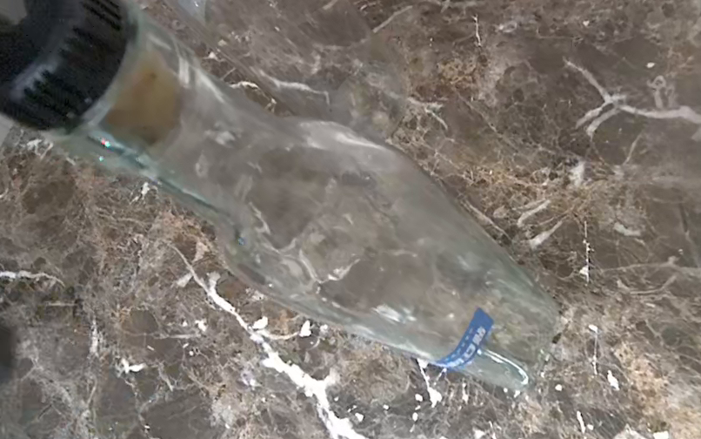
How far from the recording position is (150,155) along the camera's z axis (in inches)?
5.32

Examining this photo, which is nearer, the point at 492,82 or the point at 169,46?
the point at 169,46

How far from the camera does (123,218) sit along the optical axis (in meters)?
0.553

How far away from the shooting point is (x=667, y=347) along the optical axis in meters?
0.274

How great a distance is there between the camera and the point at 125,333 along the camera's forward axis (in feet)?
1.659

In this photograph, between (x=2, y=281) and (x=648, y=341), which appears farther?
(x=2, y=281)

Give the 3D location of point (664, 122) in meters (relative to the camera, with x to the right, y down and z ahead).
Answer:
(0.185, -0.054, 0.314)

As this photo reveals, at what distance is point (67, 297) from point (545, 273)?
0.413 m

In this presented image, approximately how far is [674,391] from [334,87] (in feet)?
1.043

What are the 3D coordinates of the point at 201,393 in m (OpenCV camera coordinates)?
(-0.098, 0.115, 0.443)

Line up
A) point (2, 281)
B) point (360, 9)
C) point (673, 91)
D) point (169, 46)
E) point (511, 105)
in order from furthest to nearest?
1. point (2, 281)
2. point (360, 9)
3. point (511, 105)
4. point (673, 91)
5. point (169, 46)

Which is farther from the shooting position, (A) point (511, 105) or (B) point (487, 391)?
(A) point (511, 105)

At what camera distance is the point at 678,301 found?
27.8cm

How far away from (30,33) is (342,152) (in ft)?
0.262

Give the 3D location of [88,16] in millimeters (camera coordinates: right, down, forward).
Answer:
(-43, -32, 117)

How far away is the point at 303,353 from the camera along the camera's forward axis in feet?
1.329

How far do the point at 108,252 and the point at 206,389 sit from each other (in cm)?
16.8

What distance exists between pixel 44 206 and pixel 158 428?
0.260m

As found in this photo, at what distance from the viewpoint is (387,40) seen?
457mm

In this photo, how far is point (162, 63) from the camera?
0.130 m

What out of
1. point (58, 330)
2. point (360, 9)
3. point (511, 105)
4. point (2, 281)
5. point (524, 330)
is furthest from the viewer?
point (2, 281)

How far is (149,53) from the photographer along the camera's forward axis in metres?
0.126

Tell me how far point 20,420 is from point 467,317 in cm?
44.9
